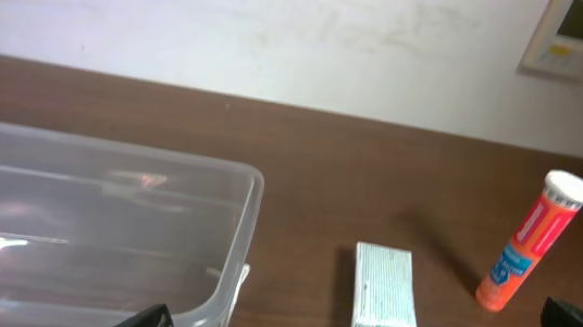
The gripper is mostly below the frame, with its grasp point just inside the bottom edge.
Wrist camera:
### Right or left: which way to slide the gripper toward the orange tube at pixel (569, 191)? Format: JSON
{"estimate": "right"}

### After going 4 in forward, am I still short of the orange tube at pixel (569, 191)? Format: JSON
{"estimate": true}

